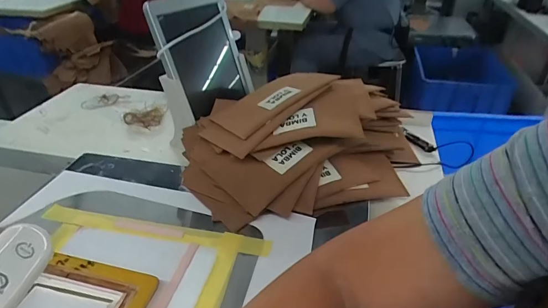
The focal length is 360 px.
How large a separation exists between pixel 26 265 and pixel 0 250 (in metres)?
0.015

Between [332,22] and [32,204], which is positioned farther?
[332,22]

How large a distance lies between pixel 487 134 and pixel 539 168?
0.687m

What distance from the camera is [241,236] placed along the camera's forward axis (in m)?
0.434

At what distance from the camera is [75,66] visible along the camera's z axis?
178.3 cm

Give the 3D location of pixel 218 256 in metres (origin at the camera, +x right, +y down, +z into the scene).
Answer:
(-0.063, 0.117, 0.414)

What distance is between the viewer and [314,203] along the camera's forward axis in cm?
46.9

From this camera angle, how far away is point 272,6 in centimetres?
209.9

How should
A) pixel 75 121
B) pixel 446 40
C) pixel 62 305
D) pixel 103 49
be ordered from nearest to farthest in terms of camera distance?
pixel 62 305 < pixel 75 121 < pixel 103 49 < pixel 446 40

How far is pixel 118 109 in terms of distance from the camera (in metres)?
0.761

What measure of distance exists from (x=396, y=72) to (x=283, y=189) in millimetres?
2118

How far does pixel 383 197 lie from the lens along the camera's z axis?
49.8 cm

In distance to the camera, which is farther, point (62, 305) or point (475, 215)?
point (62, 305)

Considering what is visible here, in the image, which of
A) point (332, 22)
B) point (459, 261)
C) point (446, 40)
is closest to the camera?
point (459, 261)

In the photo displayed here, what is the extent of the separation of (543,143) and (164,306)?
343 mm

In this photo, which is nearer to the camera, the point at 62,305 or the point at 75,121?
the point at 62,305

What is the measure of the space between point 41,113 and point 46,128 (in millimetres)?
85

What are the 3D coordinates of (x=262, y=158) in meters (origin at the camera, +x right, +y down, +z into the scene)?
(-0.016, 0.005, 0.480)

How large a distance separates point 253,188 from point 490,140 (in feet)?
2.031

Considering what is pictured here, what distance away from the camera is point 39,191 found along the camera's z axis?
0.539m

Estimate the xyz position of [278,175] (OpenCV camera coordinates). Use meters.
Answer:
(0.005, 0.028, 0.472)

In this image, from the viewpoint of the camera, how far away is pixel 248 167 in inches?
18.59

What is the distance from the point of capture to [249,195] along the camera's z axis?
46.0 cm
